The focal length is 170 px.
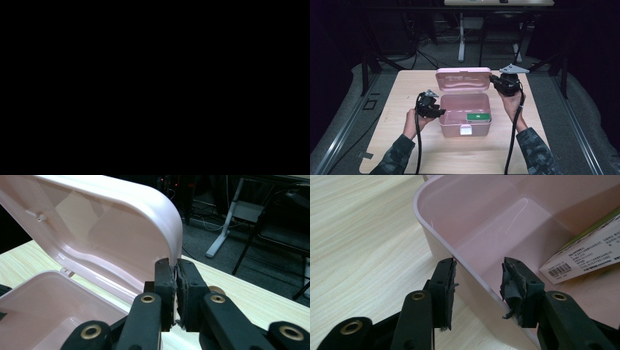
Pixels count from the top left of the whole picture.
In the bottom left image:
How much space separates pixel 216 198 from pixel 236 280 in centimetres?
173.4

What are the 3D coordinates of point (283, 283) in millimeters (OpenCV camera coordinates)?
(977, 160, 1263)

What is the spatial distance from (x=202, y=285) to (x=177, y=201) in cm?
206.8

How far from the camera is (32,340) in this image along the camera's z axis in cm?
28.5

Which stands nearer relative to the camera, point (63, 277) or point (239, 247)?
point (63, 277)

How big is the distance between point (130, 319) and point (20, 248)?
59.3 centimetres

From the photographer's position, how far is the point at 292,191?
0.82m

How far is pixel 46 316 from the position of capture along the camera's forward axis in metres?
0.29

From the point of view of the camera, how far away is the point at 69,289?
271 mm

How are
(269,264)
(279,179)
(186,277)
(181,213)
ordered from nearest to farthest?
1. (186,277)
2. (279,179)
3. (269,264)
4. (181,213)

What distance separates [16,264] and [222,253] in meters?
1.45

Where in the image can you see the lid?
[110,218]

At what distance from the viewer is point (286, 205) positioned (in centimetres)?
89.1

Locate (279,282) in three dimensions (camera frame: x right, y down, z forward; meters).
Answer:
(0.950, 0.155, 1.267)

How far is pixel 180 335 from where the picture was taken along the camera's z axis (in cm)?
32.1

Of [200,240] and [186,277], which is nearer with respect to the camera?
[186,277]

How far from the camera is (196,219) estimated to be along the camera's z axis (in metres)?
1.96

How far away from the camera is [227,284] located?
0.42 m
